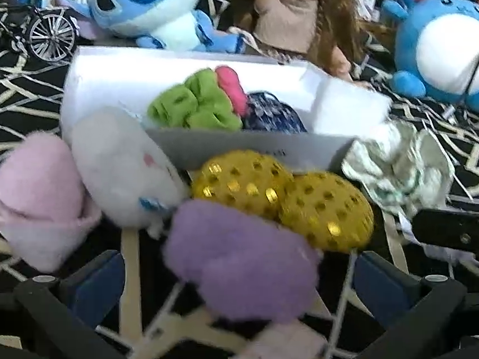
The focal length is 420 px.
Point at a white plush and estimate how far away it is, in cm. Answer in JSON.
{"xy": [129, 167], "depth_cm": 20.2}
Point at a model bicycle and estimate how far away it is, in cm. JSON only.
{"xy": [15, 34], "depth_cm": 46.1}
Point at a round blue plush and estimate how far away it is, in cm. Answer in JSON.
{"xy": [451, 50], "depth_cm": 56.3}
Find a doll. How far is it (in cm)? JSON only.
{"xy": [301, 0], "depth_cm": 53.7}
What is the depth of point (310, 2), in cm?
54.2
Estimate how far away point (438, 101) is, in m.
0.616
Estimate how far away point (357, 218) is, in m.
0.220
